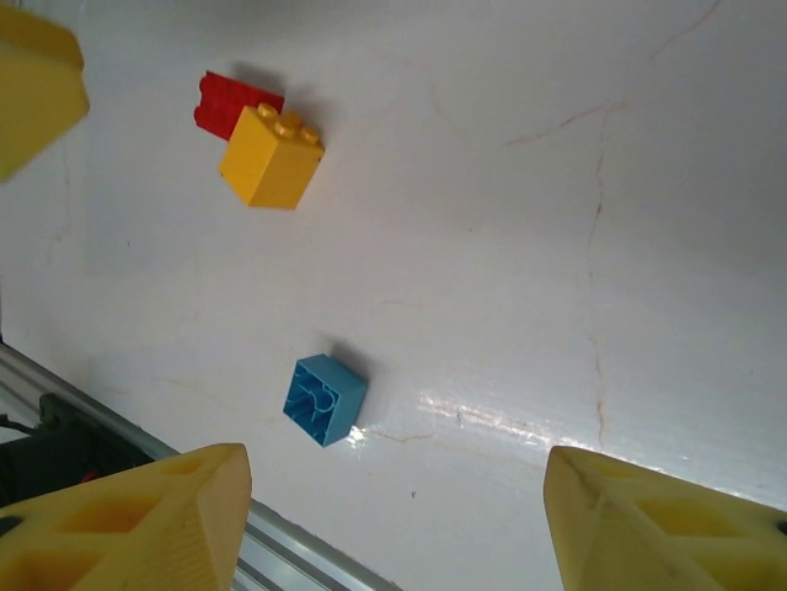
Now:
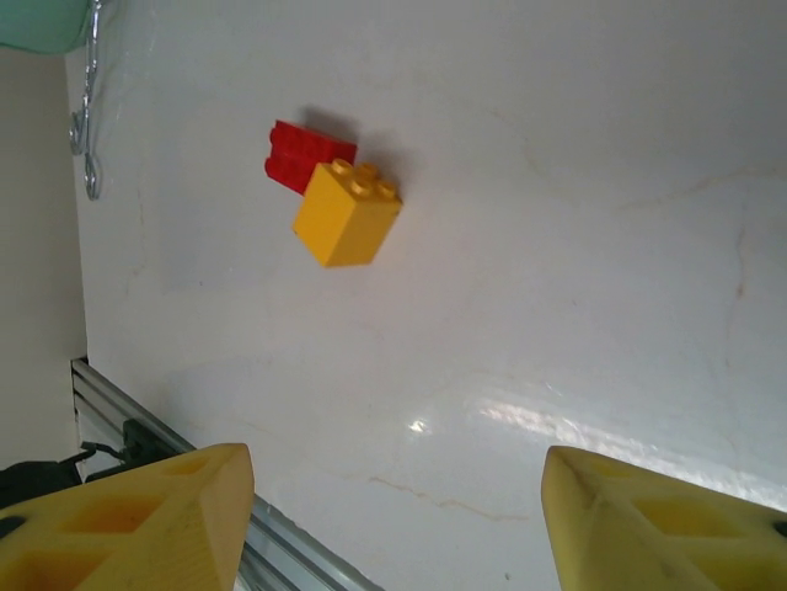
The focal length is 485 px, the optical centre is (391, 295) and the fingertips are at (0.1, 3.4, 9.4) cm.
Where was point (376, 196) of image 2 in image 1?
[299, 139]
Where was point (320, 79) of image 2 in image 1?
[250, 36]
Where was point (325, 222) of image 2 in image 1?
[249, 161]
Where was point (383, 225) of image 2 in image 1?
[306, 170]
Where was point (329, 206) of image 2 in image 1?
[253, 146]
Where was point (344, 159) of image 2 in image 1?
[270, 104]
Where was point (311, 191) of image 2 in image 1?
[236, 133]
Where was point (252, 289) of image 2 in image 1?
[180, 243]
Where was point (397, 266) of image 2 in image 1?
[319, 209]
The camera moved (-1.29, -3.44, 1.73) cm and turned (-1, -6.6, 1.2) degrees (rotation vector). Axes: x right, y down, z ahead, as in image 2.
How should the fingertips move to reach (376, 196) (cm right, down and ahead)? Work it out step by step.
In image 1: (299, 139)
Lens distortion: small
With the camera's turn undone = (299, 139) rotated by (1, 6.6, -1.2) degrees = (352, 133)
Parallax in y = 133 − 196 = -63 px
Pixels from centre = 133 − 295 = -162 px
Depth = (focal length × move down − pixels from centre × move ahead) / parallax = (485 × (-3.44) − (-162) × 1.73) / (-63) = (-1668.4 − (-280.26)) / (-63) = -1388.14 / (-63) = 22.0 cm
Right of the camera = (x − centre x) × depth / focal length = (376 − 391) × 22.0 / 485 = -0.7 cm
Down from the camera = (y − centre y) × depth / focal length = (196 − 295) × 22.0 / 485 = -4.5 cm
From the fingertips = (right, down, depth) − fingertips = (-0.7, -4.5, 22.0) − (0.1, 3.4, 9.4) = (-0.8, -7.9, 12.6) cm
Would the fingertips close on that exact spot? no
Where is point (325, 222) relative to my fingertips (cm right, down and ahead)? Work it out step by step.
In image 1: (249, 161)
Lens distortion: small
With the camera's turn undone = (249, 161) rotated by (1, 6.6, -1.2) degrees = (305, 158)
Parallax in y = 158 − 222 = -64 px
Pixels from centre = 158 − 295 = -137 px
Depth = (focal length × move down − pixels from centre × move ahead) / parallax = (485 × (-3.44) − (-137) × 1.73) / (-64) = (-1668.4 − (-237.01)) / (-64) = -1431.39 / (-64) = 22.4 cm
Right of the camera = (x − centre x) × depth / focal length = (325 − 391) × 22.4 / 485 = -3.0 cm
Down from the camera = (y − centre y) × depth / focal length = (222 − 295) × 22.4 / 485 = -3.4 cm
From the fingertips = (right, down, depth) − fingertips = (-3.0, -3.4, 22.4) − (0.1, 3.4, 9.4) = (-3.1, -6.8, 13.0) cm
Would the fingertips close on that exact spot? no
